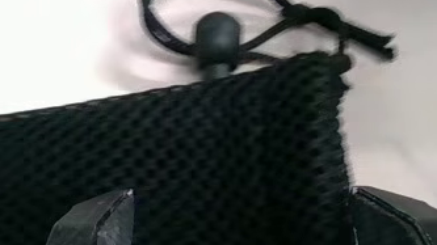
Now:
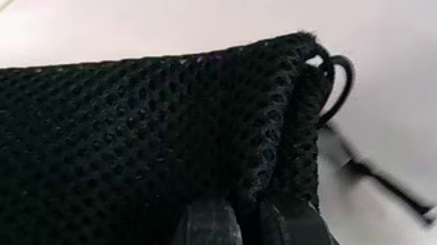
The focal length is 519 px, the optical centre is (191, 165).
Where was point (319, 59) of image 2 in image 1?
on the gripper
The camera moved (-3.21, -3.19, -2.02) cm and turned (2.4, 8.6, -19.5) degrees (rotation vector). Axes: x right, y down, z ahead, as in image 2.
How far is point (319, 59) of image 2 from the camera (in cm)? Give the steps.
Match in image 1: it moves with the camera, so can't triangulate
Estimated depth ≈ 10.7 cm
